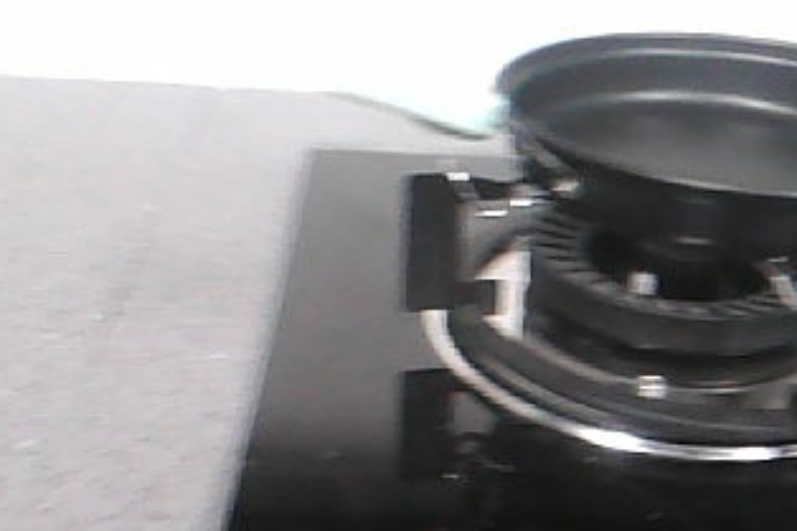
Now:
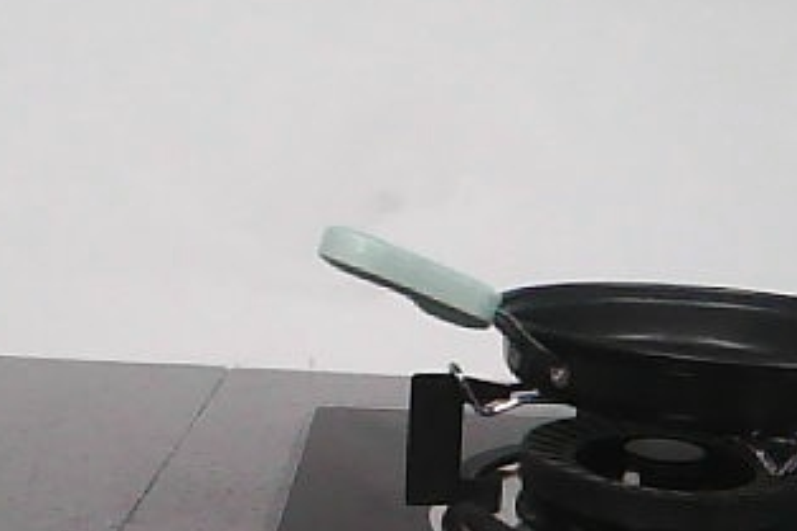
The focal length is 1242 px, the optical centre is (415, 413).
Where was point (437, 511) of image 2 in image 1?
[438, 316]
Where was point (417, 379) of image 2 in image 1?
[417, 180]
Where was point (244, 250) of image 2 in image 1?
out of view
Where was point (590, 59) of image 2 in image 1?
out of view
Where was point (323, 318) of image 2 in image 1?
[316, 36]
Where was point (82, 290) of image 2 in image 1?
[49, 4]
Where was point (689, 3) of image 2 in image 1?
out of view
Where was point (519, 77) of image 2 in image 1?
out of view
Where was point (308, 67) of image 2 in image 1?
out of view
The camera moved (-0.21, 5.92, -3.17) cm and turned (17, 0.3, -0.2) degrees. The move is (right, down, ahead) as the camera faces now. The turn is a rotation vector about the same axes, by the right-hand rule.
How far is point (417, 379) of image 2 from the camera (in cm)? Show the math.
In image 1: (417, 180)
Lens distortion: small
Corrected for the turn = (417, 180) rotated by (-17, -0.3, 0.2) degrees = (411, 552)
Parallax in y = 552 - 379 = 173 px
Pixels from centre = 552 - 413 = 139 px
Depth = (focal length * move down - pixels from centre * move ahead) / parallax = (1242 * 5.92 - 139 * (-3.17)) / 173 = (7352.64 - (-440.63)) / 173 = 7793.27 / 173 = 45.0 cm
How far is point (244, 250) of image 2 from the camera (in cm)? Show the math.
In image 1: out of view, so can't triangulate
Depth by eye: about 73.6 cm
